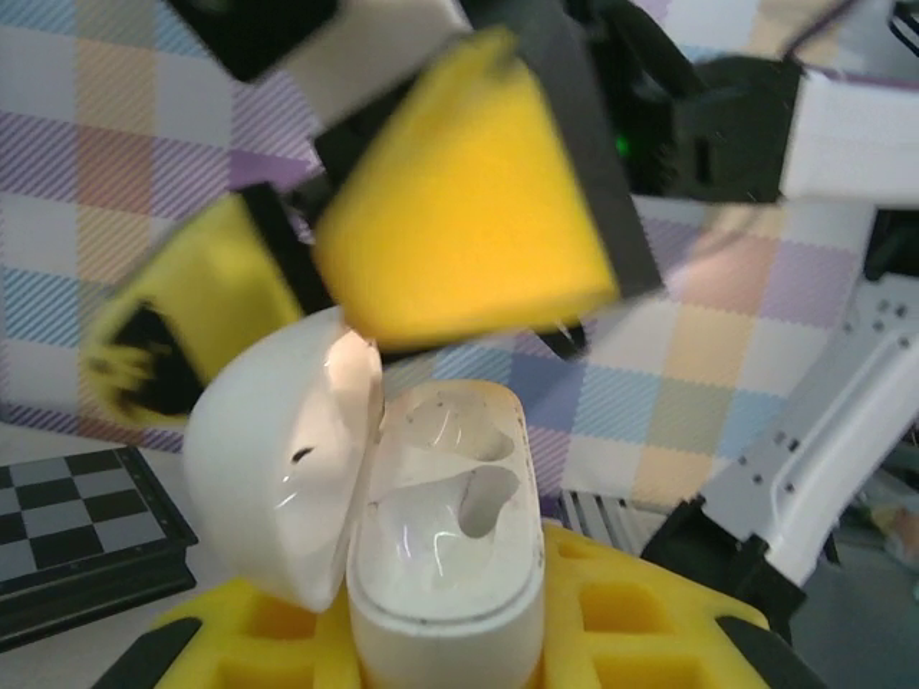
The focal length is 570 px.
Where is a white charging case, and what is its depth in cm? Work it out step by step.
Location: (445, 560)
Opposite edges: (232, 363), (541, 621)
Apparent size = sqrt((541 - 232)^2 + (621 - 363)^2) = 403 px
True size ≈ 4.2 cm
Distance from the camera = focal length * true size / apparent size = 570 * 4.2 / 403 = 5.9 cm
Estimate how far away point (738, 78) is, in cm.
21.1
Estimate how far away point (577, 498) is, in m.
0.683
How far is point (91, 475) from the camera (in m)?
0.490
